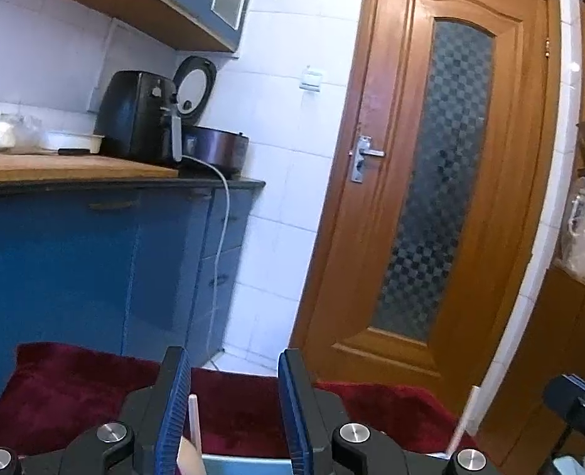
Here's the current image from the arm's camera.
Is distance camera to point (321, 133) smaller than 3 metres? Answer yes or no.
Yes
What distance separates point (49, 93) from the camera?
0.98 metres
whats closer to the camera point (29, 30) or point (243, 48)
Point (29, 30)
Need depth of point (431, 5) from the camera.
1.29 metres
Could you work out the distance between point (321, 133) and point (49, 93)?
1.00 metres
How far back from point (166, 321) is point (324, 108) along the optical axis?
0.38 metres
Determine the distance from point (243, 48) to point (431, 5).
0.81 metres
